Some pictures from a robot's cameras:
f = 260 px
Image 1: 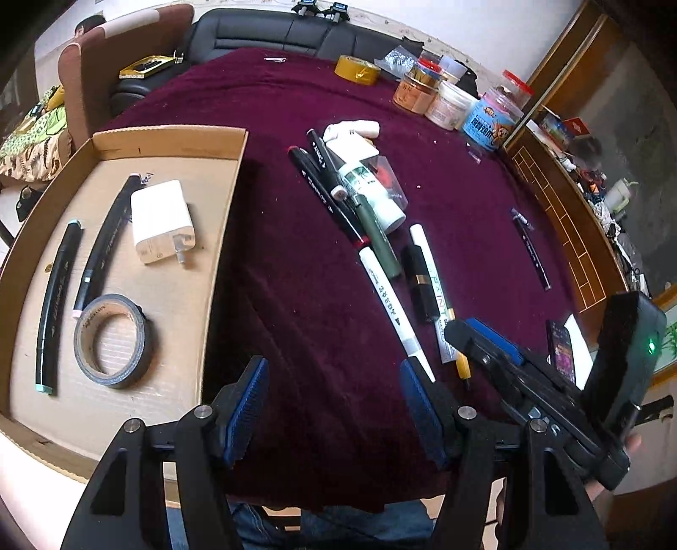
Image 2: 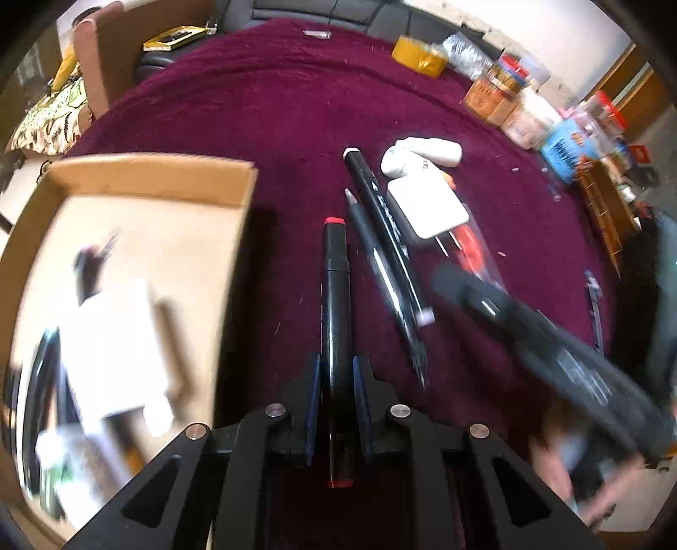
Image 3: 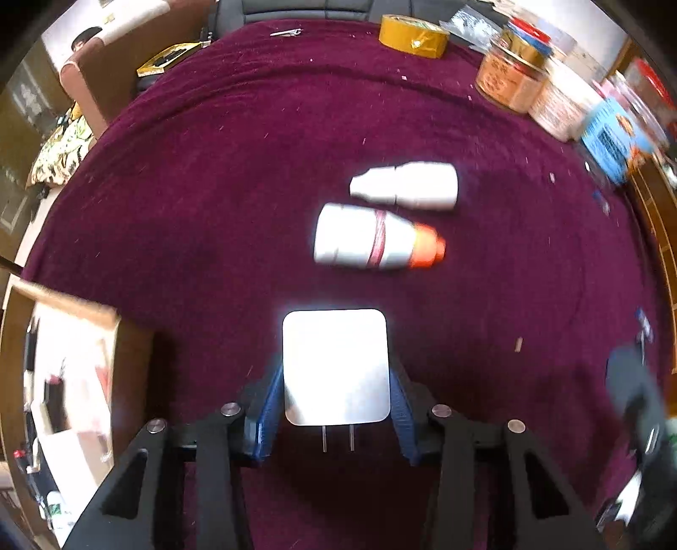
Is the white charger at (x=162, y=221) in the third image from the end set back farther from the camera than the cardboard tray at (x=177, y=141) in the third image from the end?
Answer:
No
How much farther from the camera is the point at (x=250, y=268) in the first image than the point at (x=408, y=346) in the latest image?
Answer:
5.9 cm
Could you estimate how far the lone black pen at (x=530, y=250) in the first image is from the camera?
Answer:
35.0 cm
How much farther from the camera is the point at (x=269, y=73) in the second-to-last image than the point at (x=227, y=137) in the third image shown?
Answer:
5.3 cm
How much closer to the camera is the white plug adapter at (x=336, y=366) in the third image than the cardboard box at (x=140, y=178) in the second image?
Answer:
3.1 cm
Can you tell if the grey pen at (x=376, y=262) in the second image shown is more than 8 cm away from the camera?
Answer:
Yes
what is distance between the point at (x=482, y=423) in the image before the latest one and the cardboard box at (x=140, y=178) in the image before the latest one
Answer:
29.9 cm
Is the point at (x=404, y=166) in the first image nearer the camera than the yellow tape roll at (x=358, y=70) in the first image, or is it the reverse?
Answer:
The point at (x=404, y=166) in the first image
